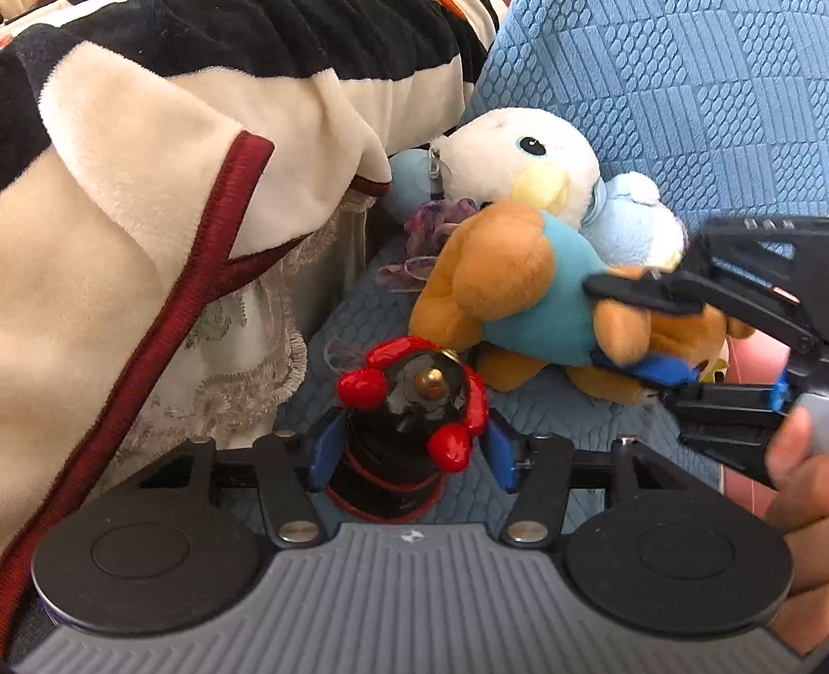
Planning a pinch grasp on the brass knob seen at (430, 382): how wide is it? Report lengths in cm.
Somewhere near 1.1 centimetres.
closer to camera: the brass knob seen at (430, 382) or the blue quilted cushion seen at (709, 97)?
The nearer one is the brass knob.
